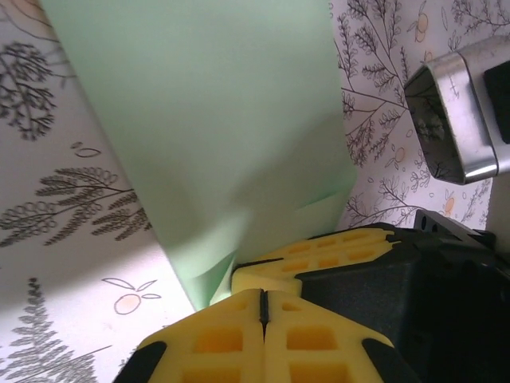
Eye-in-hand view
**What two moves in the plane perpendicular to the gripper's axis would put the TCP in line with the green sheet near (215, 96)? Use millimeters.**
16mm left, then 55mm up

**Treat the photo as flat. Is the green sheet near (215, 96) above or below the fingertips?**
above

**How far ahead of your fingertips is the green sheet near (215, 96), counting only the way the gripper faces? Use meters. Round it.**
about 0.04m

